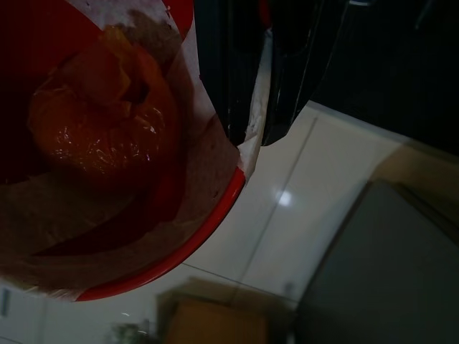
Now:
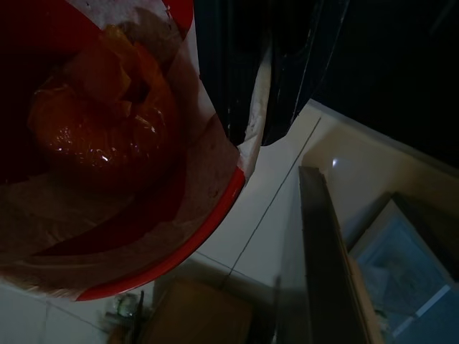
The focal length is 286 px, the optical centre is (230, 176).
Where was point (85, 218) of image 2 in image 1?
moved
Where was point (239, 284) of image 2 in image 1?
[248, 298]
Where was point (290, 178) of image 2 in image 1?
[293, 181]
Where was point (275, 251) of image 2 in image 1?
[282, 259]
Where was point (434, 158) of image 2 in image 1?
[432, 145]
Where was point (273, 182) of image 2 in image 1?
[275, 187]
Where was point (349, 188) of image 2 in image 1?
[352, 184]
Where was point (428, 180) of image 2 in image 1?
[428, 168]
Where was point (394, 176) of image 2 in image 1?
[395, 168]
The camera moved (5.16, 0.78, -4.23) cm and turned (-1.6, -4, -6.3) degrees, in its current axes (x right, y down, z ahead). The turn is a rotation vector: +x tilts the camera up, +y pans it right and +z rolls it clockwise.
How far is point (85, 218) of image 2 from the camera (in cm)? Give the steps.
Match in image 1: it moved, so can't triangulate
Depth ≈ 20.7 cm
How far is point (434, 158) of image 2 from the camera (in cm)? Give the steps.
Match in image 1: (432, 145)
Lens distortion: small
With the camera's turn undone = (432, 145) rotated by (1.6, 4, 6.3) degrees = (467, 160)
Shift in x = 467 - 434 = 33 px
Pixels from centre = 467 - 230 = 237 px
Depth = (focal length × move right - pixels from centre × move ahead) / shift = (286 × 5.16 - 237 × (-4.23)) / 33 = (1475.76 - (-1002.51)) / 33 = 2478.27 / 33 = 75.1 cm
